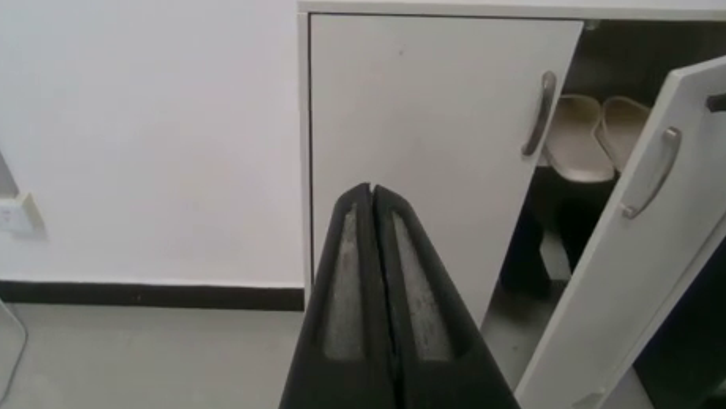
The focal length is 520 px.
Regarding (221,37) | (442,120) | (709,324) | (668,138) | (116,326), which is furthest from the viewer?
(116,326)

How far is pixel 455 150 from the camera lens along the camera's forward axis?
0.61m

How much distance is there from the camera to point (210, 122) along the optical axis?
908 millimetres

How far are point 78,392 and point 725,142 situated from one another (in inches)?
46.75

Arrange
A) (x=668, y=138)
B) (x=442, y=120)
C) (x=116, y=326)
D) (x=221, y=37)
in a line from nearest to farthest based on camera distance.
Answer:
(x=668, y=138) → (x=442, y=120) → (x=221, y=37) → (x=116, y=326)

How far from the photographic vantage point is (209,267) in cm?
114.7

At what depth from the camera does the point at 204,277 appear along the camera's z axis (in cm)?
116.5

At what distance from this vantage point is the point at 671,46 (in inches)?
32.31

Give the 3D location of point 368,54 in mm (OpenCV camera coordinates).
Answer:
(4, -149, 519)

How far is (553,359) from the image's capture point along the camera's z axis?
76.4 cm

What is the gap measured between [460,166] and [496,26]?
168 millimetres

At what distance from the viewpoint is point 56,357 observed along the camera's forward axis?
1086mm

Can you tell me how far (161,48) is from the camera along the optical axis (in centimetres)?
82.1

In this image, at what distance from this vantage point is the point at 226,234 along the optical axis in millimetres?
1081

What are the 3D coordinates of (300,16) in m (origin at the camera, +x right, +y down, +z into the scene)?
(-0.058, -0.170, 0.469)

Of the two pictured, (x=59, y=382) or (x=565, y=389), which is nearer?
(x=565, y=389)

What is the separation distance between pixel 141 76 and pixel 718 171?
2.721ft

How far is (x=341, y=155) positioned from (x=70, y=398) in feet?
2.85

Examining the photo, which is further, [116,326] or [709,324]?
[116,326]

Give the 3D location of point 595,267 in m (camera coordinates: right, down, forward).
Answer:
(0.268, 0.074, 0.611)

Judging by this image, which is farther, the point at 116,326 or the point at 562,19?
the point at 116,326

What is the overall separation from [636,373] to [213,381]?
3.078 feet

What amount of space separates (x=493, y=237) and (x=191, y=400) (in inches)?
28.98
